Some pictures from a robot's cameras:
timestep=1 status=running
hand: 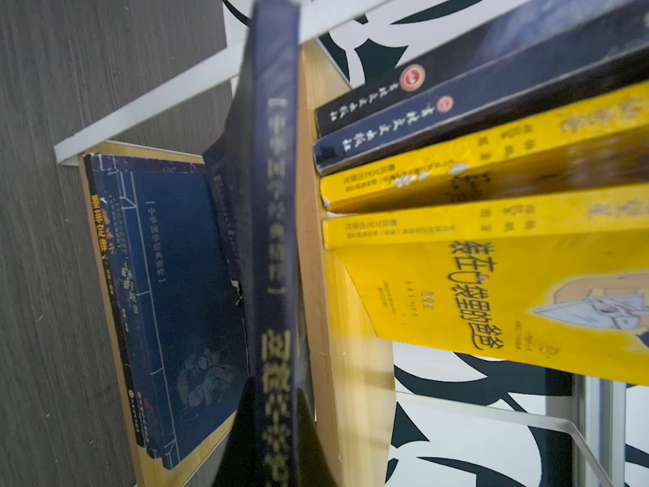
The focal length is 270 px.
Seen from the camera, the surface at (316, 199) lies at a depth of 119 mm.
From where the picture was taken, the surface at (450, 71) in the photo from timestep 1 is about 103 mm away.
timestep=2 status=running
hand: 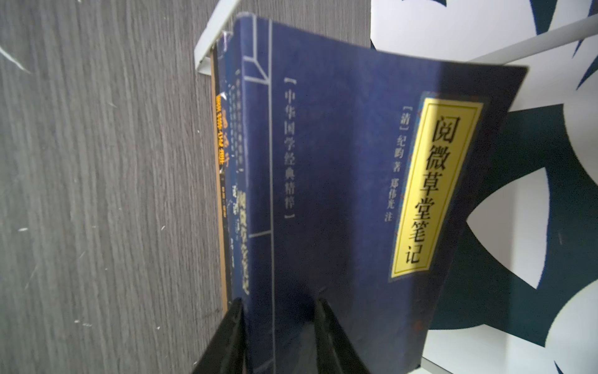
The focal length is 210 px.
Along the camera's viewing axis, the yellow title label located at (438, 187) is 111 mm out.
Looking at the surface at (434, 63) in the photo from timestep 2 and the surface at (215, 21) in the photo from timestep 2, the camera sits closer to the surface at (434, 63) in the photo from timestep 2.
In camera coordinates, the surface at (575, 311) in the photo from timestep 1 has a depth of 145 mm.
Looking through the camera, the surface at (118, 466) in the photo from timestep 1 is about 215 mm away.
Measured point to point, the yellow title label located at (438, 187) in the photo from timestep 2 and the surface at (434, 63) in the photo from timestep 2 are 57 mm apart.
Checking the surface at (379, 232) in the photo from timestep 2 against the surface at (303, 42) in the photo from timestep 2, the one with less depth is the surface at (303, 42) in the photo from timestep 2.
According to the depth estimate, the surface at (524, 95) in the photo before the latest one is 94 mm from the camera.
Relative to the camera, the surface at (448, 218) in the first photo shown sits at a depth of 108 mm.
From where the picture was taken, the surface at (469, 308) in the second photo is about 263 mm away.
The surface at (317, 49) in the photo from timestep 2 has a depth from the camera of 74 mm.
